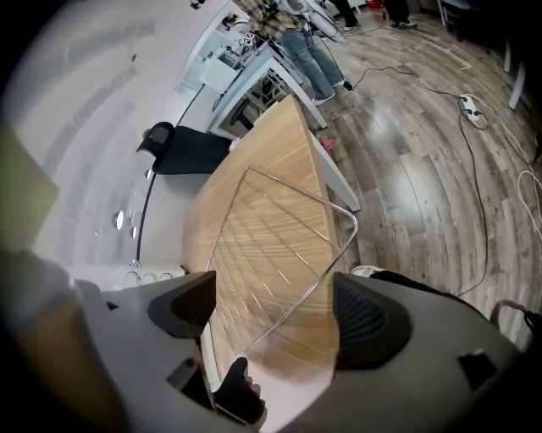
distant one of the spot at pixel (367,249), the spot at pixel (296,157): The spot at pixel (367,249).
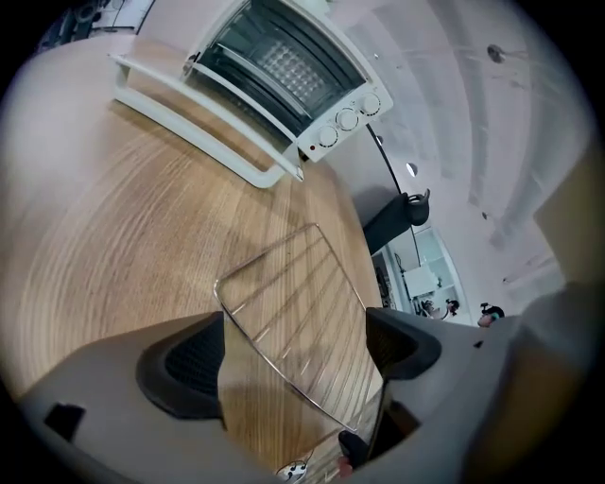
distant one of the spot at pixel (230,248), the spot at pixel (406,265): The spot at pixel (406,265).
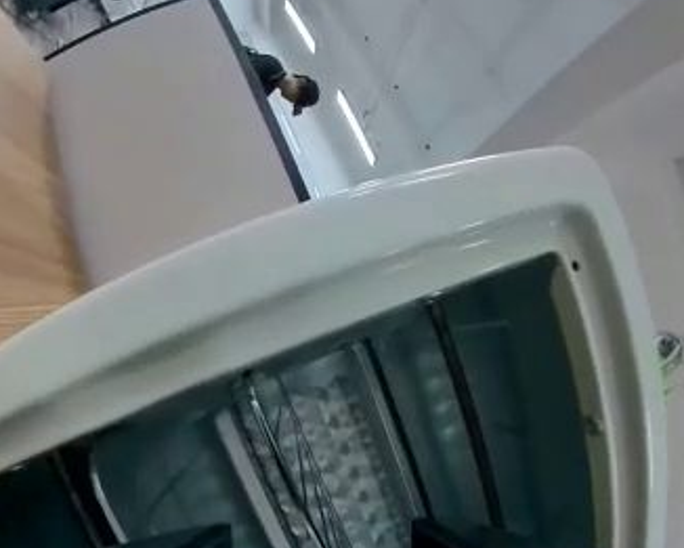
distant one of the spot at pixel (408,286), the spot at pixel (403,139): The spot at pixel (403,139).
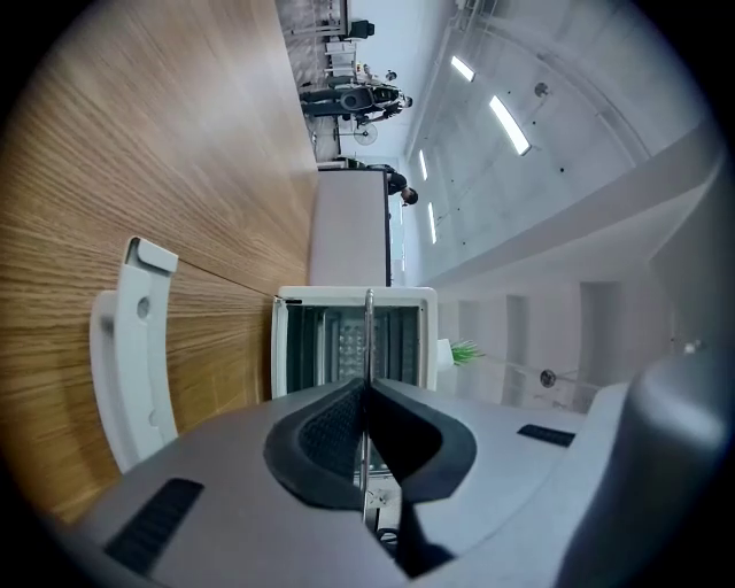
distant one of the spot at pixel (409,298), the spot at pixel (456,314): The spot at pixel (456,314).
